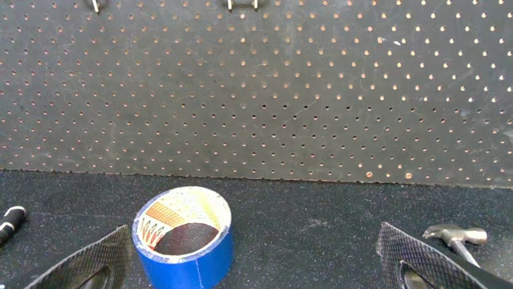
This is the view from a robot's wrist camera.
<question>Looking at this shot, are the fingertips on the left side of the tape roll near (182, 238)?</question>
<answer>no</answer>
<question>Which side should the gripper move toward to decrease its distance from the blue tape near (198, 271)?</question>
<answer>left</answer>
